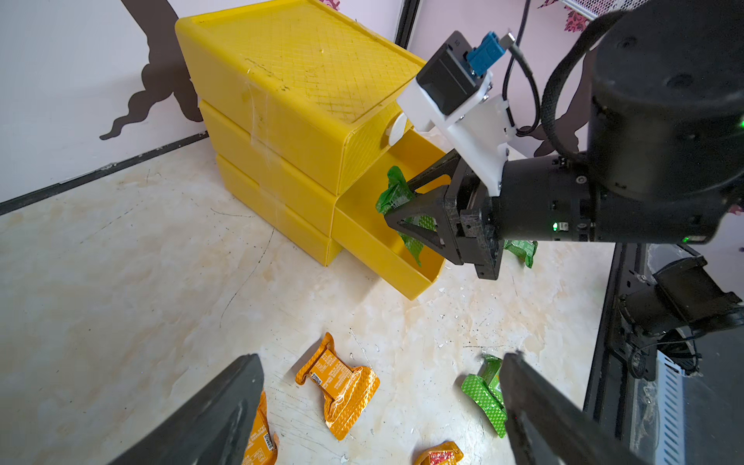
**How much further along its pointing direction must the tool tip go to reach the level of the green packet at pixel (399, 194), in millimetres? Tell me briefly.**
The green packet at pixel (399, 194) is 170 mm ahead.

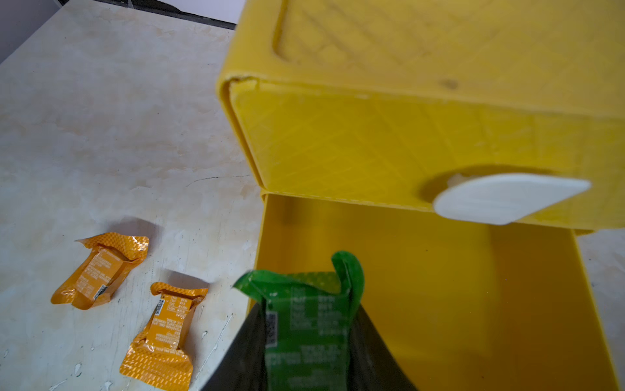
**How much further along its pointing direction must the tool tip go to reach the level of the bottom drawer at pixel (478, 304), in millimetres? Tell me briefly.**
The bottom drawer at pixel (478, 304) is 52 mm ahead.

